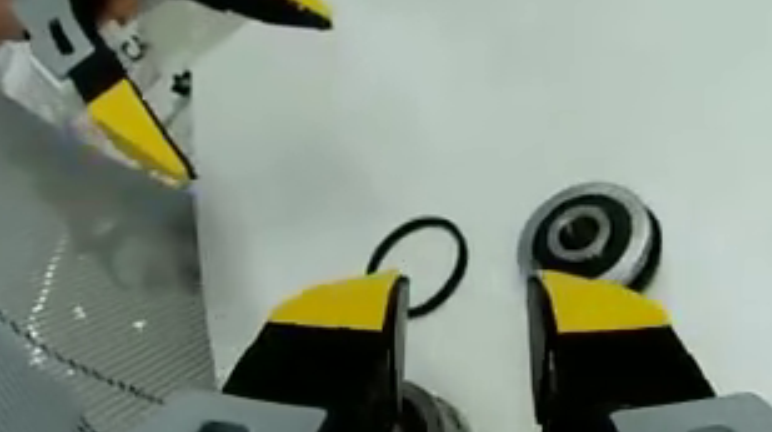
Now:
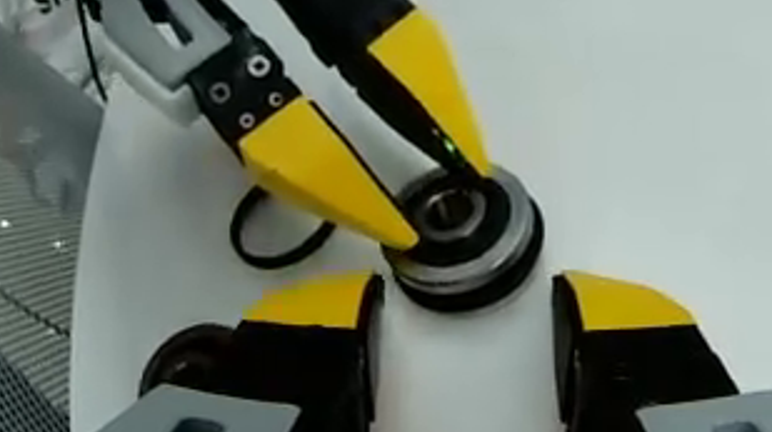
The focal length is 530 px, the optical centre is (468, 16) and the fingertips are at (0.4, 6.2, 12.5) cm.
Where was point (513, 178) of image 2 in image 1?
[634, 192]
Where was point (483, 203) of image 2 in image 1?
[607, 221]
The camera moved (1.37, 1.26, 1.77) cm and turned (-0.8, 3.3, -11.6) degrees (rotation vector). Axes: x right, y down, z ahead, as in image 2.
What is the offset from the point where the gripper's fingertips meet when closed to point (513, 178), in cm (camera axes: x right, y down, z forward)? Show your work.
Same point in image 1: (634, 192)
Lens distortion: too large to triangulate
Depth by eye ≈ 13.9 cm
Right of the camera ≈ 1.2 cm
Down from the camera ≈ 4.4 cm
Offset = (right, down, depth) - fingertips = (1.2, 4.4, 13.9) - (0.4, 6.2, 12.5) = (0.8, -1.8, 1.4) cm
Between the fingers? maybe
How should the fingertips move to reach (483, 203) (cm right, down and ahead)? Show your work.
Same point in image 1: (607, 221)
Lens distortion: too large to triangulate
Depth by eye ≈ 13.2 cm
Right of the camera ≈ 0.4 cm
Down from the camera ≈ 4.9 cm
Offset = (right, down, depth) - fingertips = (0.4, 4.9, 13.2) - (0.4, 6.2, 12.5) = (0.0, -1.3, 0.7) cm
Between the fingers? maybe
